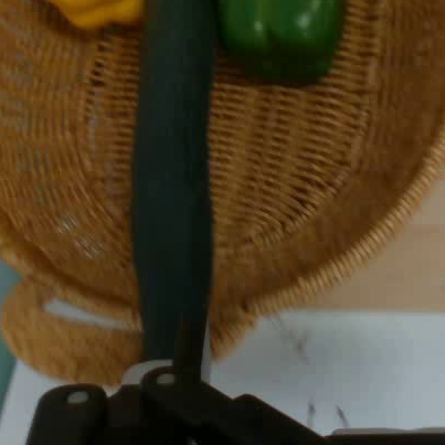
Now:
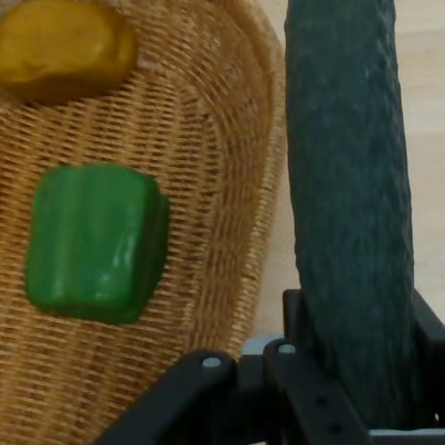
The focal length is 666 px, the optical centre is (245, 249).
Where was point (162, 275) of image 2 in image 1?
[342, 35]
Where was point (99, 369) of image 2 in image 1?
[284, 131]
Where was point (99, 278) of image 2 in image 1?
[306, 16]
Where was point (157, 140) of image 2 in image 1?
out of view
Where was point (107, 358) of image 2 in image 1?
[291, 120]
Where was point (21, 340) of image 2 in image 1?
hidden
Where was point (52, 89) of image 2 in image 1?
out of view
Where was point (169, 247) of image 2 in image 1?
[347, 7]
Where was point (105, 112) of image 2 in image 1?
out of view
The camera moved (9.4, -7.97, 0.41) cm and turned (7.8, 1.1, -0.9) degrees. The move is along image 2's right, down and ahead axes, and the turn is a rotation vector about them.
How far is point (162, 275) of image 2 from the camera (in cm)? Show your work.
Match in image 1: (342, 35)
Lens distortion: small
Without the rotation = (342, 35) rotated by (-7.8, -1.1, 0.9) degrees = (329, 133)
Parallax in x = 329 - 162 = 167 px
Pixels from centre = 329 - 245 = 84 px
Depth = (focal length * move right - pixels from centre * move ahead) / parallax = (666 * 9.4 - 84 * 0.41) / 167 = (6260.4 - 34.44) / 167 = 6225.96 / 167 = 37.3 cm
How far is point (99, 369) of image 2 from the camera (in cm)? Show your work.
Match in image 1: (284, 131)
Lens distortion: small
Without the rotation = (284, 131) rotated by (-7.8, -1.1, 0.9) degrees = (272, 223)
Parallax in x = 272 - 99 = 173 px
Pixels from centre = 272 - 245 = 27 px
Depth = (focal length * move right - pixels from centre * move ahead) / parallax = (666 * 9.4 - 27 * 0.41) / 173 = (6260.4 - 11.07) / 173 = 6249.33 / 173 = 36.1 cm
